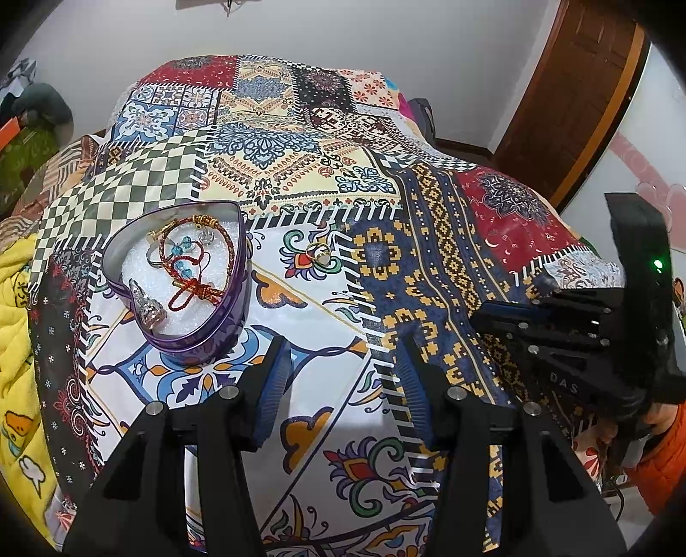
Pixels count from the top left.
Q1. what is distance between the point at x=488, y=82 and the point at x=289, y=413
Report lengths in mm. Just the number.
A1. 2146

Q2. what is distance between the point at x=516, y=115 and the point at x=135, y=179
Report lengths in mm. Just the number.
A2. 2312

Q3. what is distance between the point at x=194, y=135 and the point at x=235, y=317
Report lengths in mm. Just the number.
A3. 216

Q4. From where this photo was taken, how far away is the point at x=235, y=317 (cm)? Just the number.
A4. 14.0

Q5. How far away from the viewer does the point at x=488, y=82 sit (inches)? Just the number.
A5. 50.7

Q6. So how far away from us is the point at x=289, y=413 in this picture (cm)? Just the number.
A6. 12.2

